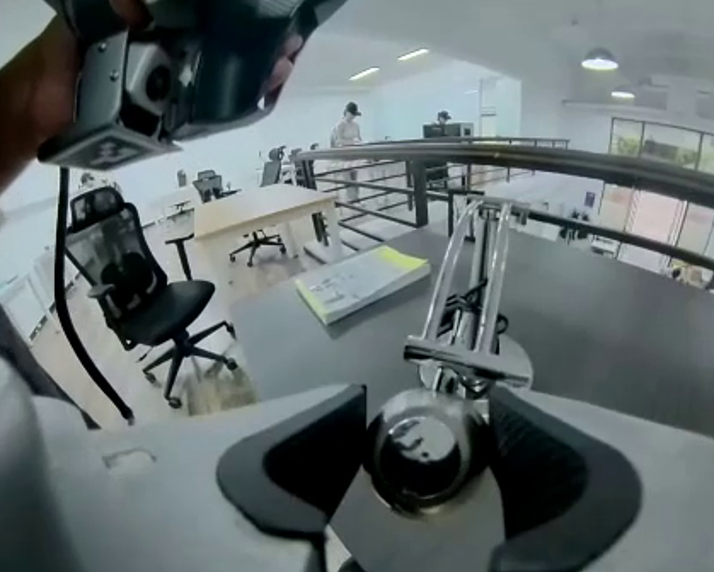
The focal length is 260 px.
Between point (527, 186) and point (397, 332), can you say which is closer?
point (397, 332)

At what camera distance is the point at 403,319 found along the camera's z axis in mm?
459

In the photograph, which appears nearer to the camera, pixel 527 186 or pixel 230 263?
pixel 230 263

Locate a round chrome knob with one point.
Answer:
(418,443)

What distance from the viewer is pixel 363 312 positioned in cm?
49.9

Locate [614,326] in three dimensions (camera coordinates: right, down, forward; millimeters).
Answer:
(437, 85, 304)

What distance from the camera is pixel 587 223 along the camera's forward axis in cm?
57.3

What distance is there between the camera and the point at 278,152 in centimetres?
254.8

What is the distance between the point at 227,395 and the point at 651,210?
870.2 centimetres

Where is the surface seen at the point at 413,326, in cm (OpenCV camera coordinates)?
(9.6, 7.1, 44.0)

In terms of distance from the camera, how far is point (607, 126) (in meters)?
3.516

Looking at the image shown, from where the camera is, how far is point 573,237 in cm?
544.4

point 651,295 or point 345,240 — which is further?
point 345,240

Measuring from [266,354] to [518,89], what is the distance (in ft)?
18.075

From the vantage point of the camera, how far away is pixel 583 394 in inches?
9.57

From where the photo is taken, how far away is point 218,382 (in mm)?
1403

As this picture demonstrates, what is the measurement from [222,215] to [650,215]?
27.861 feet

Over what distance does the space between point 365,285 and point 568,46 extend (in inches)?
254.45
